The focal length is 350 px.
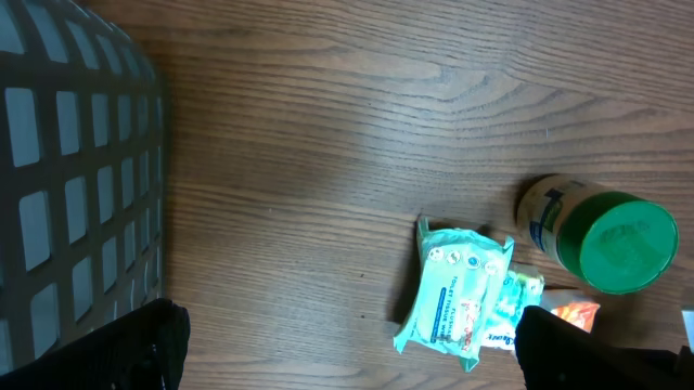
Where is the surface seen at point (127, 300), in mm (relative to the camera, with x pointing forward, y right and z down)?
(202, -127, 60)

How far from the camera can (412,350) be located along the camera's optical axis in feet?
1.112

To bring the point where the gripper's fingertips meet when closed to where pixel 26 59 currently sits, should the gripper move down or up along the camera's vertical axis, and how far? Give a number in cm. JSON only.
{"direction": "up", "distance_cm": 7.7}

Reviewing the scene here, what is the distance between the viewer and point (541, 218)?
26.7 centimetres

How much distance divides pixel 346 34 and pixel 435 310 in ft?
0.751

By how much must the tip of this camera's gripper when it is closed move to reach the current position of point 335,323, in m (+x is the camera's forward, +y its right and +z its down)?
(0.232, -0.011, 0.085)

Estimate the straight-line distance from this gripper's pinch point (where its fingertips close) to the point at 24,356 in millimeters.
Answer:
109

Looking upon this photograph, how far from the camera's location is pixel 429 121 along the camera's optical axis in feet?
0.927

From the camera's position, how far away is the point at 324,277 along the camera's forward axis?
314 millimetres

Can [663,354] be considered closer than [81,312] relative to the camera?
No

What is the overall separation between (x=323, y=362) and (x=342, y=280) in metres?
0.090

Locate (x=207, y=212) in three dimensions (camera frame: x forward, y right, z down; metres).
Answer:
(0.293, -0.117, 0.014)

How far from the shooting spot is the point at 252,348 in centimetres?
33.0

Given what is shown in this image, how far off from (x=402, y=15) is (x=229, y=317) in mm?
294

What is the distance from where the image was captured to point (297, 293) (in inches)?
12.47

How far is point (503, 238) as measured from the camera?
313 mm

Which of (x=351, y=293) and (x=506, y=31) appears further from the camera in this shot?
(x=351, y=293)

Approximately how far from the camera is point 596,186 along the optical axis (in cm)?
25.2

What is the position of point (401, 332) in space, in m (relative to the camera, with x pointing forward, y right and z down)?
(0.300, 0.046, 0.116)

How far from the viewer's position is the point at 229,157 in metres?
0.282

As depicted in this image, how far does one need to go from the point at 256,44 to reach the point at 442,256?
21.7 centimetres

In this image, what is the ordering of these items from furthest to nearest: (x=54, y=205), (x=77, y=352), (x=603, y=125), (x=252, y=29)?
1. (x=603, y=125)
2. (x=252, y=29)
3. (x=54, y=205)
4. (x=77, y=352)

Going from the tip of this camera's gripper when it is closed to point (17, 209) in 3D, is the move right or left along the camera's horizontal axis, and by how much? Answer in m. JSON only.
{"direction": "left", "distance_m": 0.102}

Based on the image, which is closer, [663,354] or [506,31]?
[506,31]

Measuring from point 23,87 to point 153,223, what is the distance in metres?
0.154

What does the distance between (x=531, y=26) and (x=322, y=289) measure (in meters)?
0.274

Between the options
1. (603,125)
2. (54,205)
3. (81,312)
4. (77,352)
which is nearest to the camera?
(77,352)
